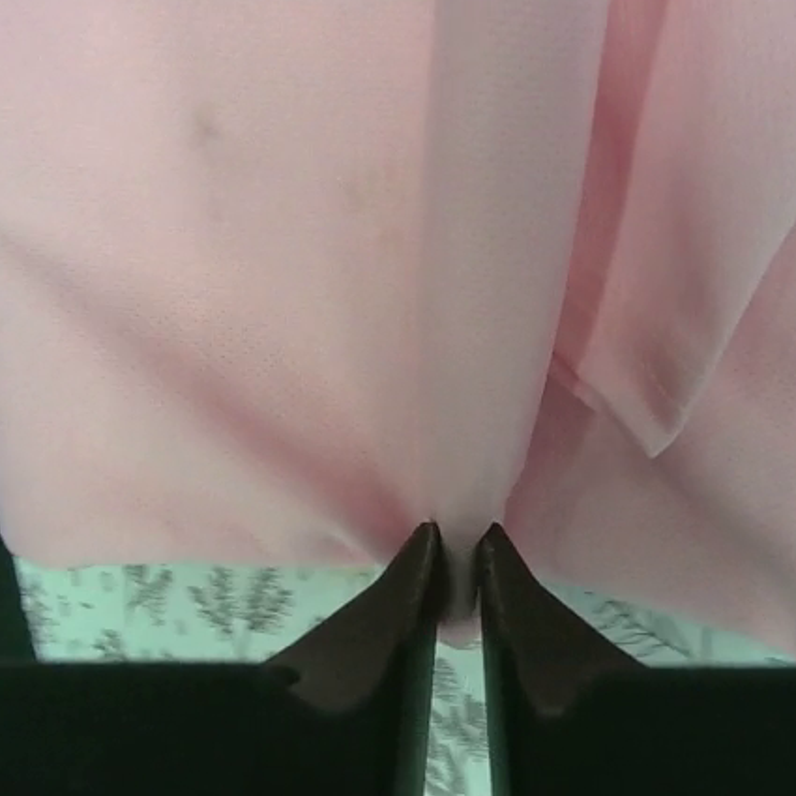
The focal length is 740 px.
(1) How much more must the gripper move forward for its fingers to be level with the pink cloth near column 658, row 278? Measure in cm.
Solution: About 2.7 centimeters.
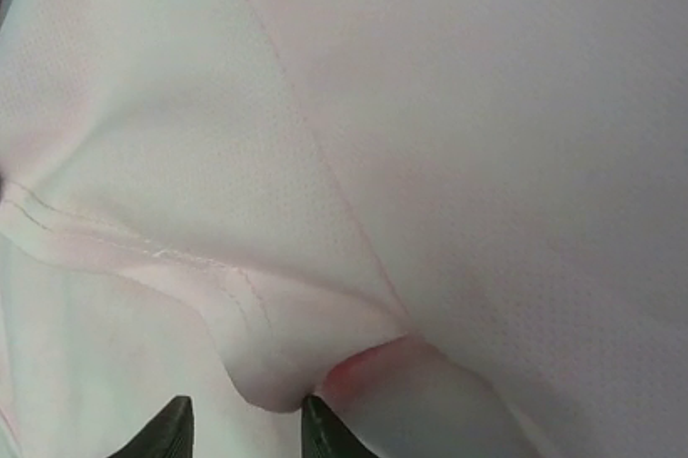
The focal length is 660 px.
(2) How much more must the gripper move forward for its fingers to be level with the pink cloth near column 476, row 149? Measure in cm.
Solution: About 1.7 centimeters.
